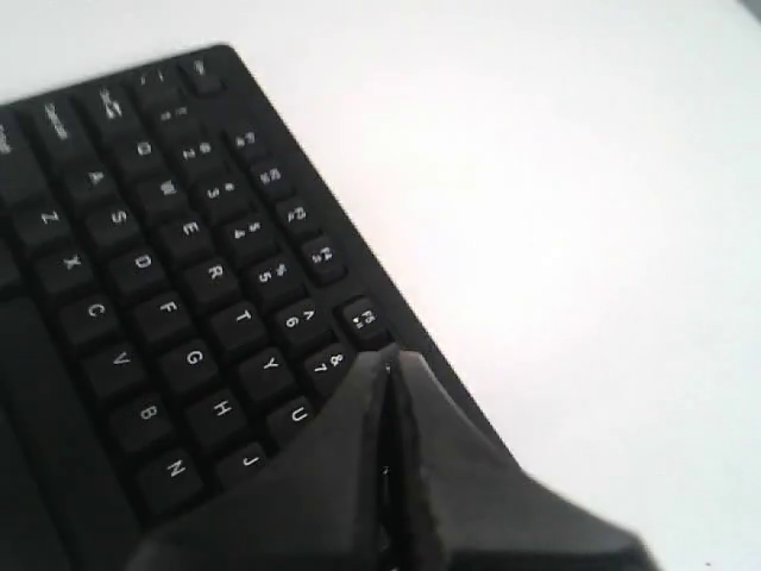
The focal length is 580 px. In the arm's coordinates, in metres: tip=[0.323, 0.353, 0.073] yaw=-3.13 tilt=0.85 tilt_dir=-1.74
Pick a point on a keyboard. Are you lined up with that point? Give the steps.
Keyboard: pixel (194, 294)
Spot straight below the gripper: (321, 482)
Error right in the picture ≈ -0.049 m
Error up in the picture ≈ 0.054 m
Picture right, in the arm's axes = (cos(yaw), sin(yaw)) = (cos(-3.13), sin(-3.13)) = (-1.000, -0.012)
Picture up, in the arm's axes = (-sin(yaw), cos(yaw)) = (0.012, -1.000)
Move = error right × picture right + error up × picture up = -0.049 × (-1.000, -0.012) + 0.054 × (0.012, -1.000) = (0.050, -0.053) m
New position = tip + move = (0.323, 0.353) + (0.050, -0.053) = (0.373, 0.300) m
Distance to move = √(0.050² + (-0.053)²) = 0.073 m
Lined up (within 0.02 m)? 0.073 ≥ 0.02, so no
